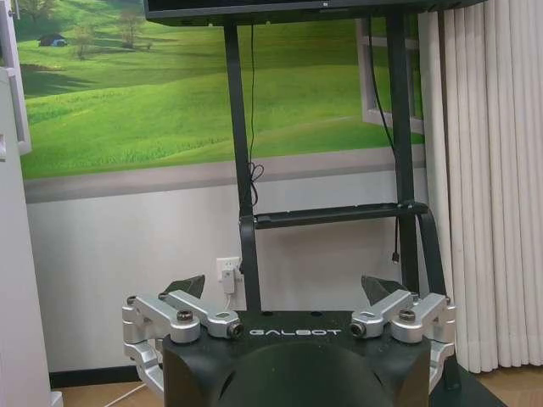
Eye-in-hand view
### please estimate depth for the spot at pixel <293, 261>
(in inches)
That's 47.2 in.

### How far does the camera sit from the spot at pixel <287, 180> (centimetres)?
Close to 117.6 cm.

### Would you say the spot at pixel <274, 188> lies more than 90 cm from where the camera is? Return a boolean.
True

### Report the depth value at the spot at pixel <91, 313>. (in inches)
I'd estimate 47.4 in.

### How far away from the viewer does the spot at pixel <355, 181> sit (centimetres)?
117.9 cm, roughly.

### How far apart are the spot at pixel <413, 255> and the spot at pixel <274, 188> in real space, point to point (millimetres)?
Around 512 mm.

